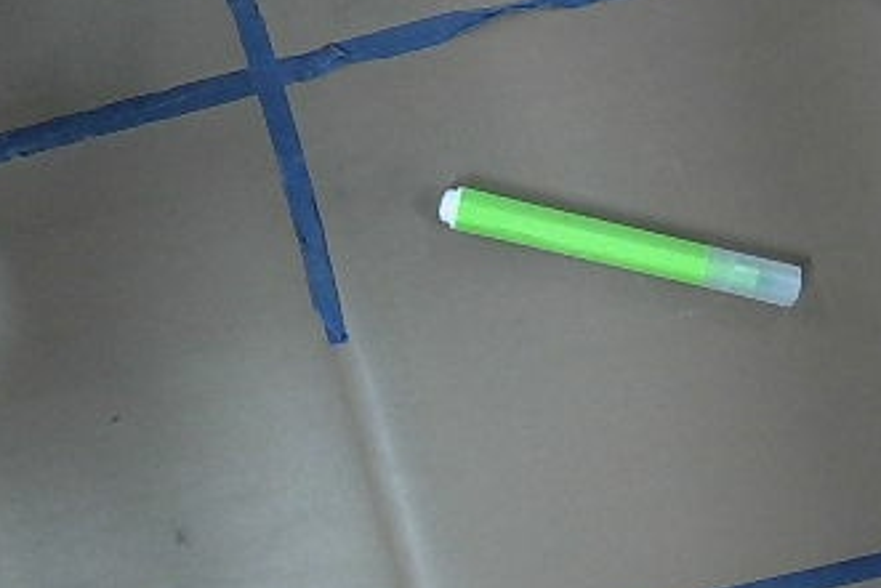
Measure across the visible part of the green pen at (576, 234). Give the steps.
Physical span ~ 13.4 cm
Edges: (440, 203), (800, 287)
Span in pixels = sqrt((800 - 440)**2 + (287 - 203)**2) = 370 px
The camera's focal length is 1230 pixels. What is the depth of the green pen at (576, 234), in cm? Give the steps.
Distance = focal length * physical span / span in pixels = 1230 * 13.4 / 370 = 44.5 cm
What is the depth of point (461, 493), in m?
0.47
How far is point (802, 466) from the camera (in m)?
0.47
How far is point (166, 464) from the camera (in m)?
0.47
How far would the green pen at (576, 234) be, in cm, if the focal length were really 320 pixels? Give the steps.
Distance = focal length * physical span / span in pixels = 320 * 13.4 / 370 = 11.6 cm
